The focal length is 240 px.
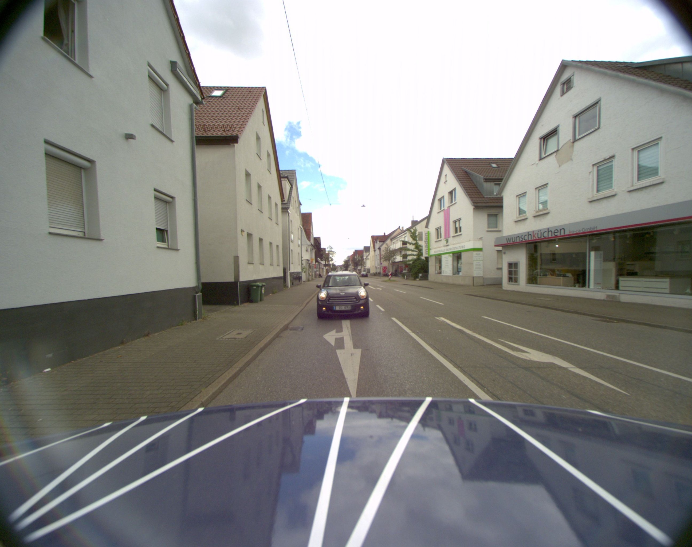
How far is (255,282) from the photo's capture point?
12.8 m

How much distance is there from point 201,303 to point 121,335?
2.88m

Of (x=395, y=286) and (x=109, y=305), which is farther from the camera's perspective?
(x=395, y=286)

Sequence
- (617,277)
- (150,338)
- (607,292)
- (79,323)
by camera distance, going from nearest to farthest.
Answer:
(79,323), (150,338), (607,292), (617,277)

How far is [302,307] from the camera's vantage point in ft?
36.6

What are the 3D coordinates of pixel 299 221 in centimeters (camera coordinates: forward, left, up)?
(2922, 573, 656)

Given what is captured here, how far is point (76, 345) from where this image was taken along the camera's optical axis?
13.4 ft

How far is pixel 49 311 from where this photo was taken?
146 inches

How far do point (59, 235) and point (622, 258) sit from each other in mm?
21192

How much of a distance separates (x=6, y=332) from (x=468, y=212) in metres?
23.9

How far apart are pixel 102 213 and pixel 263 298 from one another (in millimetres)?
8185

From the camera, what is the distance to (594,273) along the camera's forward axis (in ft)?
35.4

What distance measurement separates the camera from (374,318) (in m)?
8.18

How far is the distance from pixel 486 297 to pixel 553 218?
5.25 m

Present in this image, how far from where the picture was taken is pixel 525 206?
48.7 ft

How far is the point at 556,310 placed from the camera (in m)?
9.26

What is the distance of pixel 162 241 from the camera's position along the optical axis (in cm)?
657

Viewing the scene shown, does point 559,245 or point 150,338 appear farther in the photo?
point 559,245

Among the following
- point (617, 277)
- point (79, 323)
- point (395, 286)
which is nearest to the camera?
point (79, 323)

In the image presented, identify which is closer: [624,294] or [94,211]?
[94,211]

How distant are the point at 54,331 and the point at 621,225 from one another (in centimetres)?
1622

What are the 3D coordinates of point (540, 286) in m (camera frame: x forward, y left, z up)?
(13.64, -10.83, -0.60)

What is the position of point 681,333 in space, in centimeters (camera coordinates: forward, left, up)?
(590, -813, -139)
